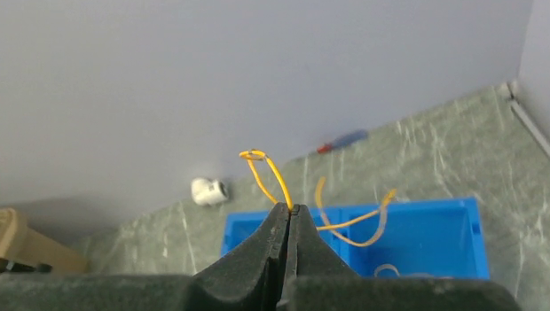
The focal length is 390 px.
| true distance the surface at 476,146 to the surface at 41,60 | 587 mm |
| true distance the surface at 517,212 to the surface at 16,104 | 663 mm |
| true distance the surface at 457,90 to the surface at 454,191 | 174 mm |
